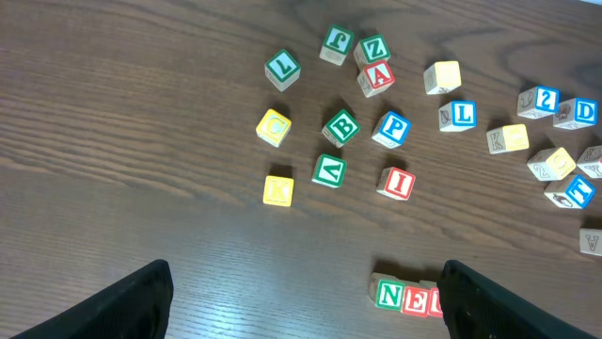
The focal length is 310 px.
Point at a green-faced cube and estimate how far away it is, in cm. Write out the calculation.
Position in the image: (340, 130)
Opposite edges: (329, 140), (352, 118)
Apparent size = √((352 - 329)² + (140 - 118)²) = 32 px
Real size ≈ 3.6 cm
Distance from the camera = focal length · real size / apparent size = 310 · 3.6 / 32 = 34.9 cm
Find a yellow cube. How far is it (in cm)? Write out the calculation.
Position in the image: (273, 128)
Opposite edges: (261, 119), (285, 135)
Apparent size = √((285 - 261)² + (135 - 119)²) = 29 px
Real size ≈ 3.2 cm
Distance from the camera = focal length · real size / apparent size = 310 · 3.2 / 29 = 34.2 cm
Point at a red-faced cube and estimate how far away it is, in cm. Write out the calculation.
Position in the image: (396, 184)
Opposite edges: (381, 178), (411, 189)
Apparent size = √((411 - 381)² + (189 - 178)²) = 32 px
Real size ≈ 3.5 cm
Distance from the camera = focal length · real size / apparent size = 310 · 3.5 / 32 = 33.9 cm
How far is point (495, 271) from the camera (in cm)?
37.6
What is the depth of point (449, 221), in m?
0.376
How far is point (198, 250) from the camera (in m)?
0.348
